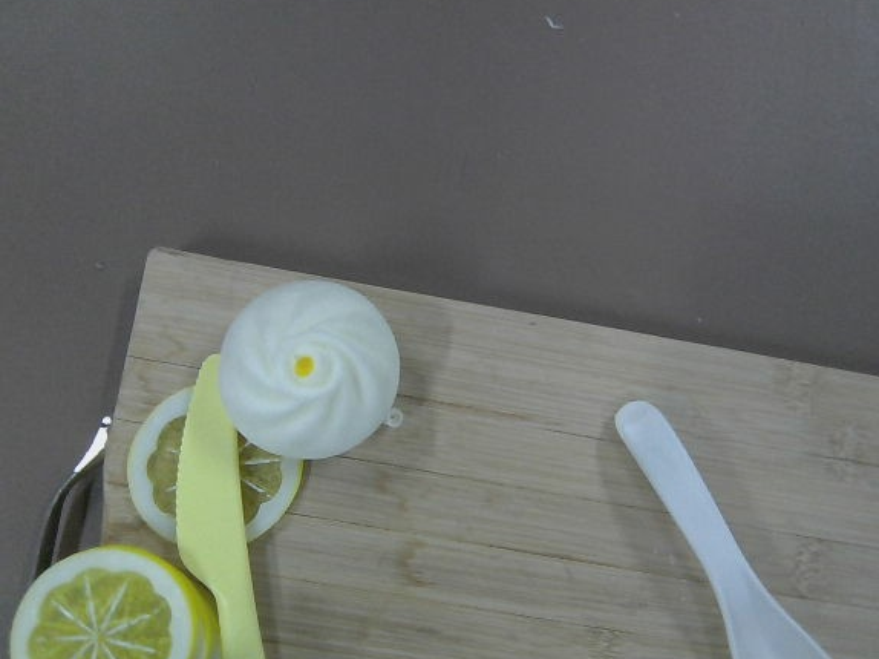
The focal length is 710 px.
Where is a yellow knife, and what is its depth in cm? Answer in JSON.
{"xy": [212, 547], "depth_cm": 24.2}
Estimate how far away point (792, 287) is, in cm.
29.0
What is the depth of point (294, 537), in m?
0.254
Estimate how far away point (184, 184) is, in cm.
27.6
